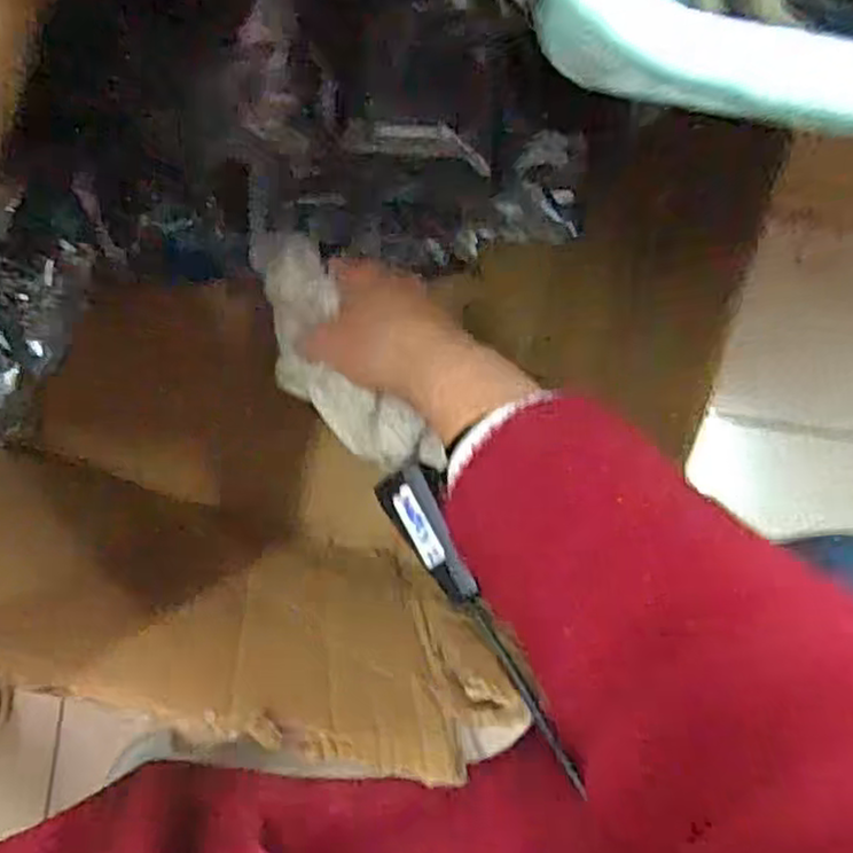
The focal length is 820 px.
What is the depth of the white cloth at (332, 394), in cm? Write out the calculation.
Opposite edges: (259, 243), (399, 468)
Physical size ≈ 14.7 cm
Size in pixels = sqrt((399 - 259)^2 + (468 - 243)^2) = 265 px
Distance = focal length * physical size / size in pixels = 820 * 14.7 / 265 = 45.5 cm
